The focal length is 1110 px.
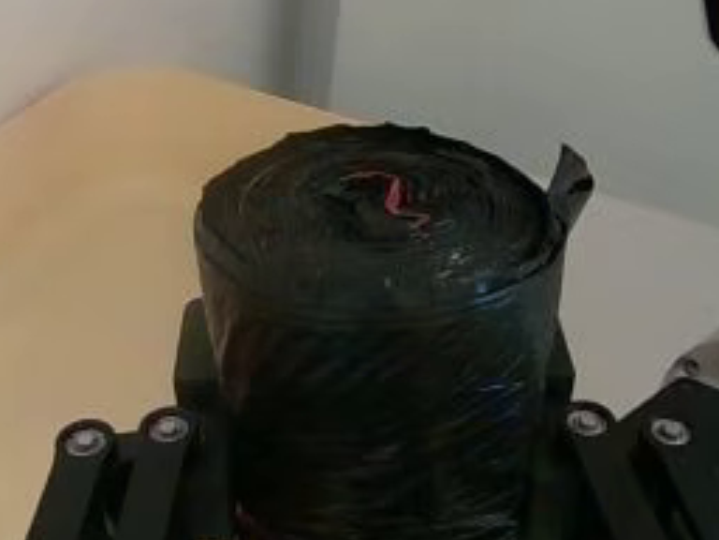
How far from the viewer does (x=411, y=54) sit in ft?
3.059

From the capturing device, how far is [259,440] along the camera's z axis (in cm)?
15.6

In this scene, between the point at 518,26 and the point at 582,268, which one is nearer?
the point at 582,268

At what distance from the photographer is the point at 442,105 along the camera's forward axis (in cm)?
95.1

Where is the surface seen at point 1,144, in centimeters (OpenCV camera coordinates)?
(-19.0, -6.6, 58.0)

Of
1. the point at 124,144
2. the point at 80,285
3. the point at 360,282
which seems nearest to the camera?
the point at 360,282

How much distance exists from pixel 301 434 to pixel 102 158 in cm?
55.5

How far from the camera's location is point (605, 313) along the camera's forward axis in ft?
2.293

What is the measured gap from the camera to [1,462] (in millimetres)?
502

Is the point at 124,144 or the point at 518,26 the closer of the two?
the point at 124,144

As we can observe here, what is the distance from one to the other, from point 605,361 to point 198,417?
525 millimetres

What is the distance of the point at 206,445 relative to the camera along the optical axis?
0.524ft

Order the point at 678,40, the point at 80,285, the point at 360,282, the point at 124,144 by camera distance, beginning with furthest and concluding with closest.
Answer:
the point at 678,40, the point at 124,144, the point at 80,285, the point at 360,282

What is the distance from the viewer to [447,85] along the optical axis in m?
0.938

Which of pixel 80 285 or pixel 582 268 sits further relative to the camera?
pixel 582 268

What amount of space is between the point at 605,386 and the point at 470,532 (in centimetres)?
49.2

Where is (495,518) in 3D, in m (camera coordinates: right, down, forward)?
(0.019, 0.035, 0.159)

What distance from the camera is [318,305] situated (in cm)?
14.5

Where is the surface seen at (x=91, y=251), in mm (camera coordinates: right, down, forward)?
(-154, -11, 631)

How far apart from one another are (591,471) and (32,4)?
19.75 inches

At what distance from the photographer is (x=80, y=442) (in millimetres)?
156

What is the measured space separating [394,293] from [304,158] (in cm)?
3.0

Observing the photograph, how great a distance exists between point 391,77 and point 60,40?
1.256ft
